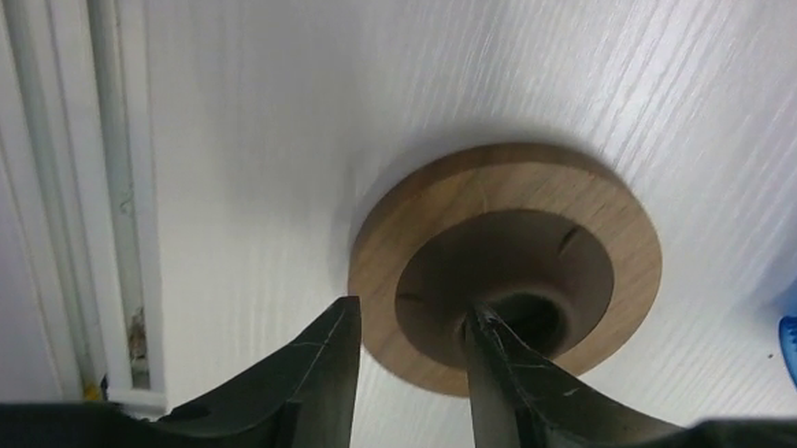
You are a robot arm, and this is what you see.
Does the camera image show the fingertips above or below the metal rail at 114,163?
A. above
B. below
B
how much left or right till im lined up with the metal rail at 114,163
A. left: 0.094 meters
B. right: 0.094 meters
A
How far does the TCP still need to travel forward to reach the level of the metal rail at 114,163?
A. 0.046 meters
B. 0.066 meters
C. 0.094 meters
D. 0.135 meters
A
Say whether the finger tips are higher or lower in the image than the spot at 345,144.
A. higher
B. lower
B
